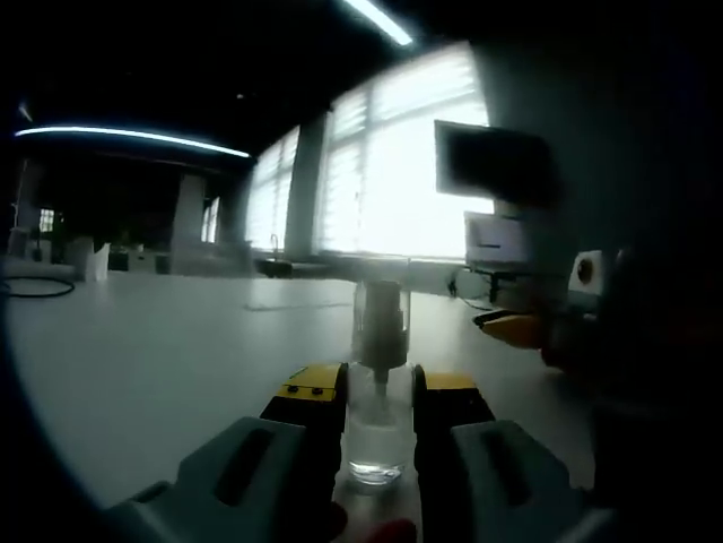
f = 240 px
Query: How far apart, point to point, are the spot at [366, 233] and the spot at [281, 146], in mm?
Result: 2206 millimeters
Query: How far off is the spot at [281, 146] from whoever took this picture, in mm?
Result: 3003 millimeters
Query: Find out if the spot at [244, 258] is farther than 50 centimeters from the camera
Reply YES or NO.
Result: YES
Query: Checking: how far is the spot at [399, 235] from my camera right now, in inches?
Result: 65.9 inches
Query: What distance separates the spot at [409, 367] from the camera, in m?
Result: 0.100 meters
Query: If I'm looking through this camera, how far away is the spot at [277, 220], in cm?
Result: 286.9 centimeters
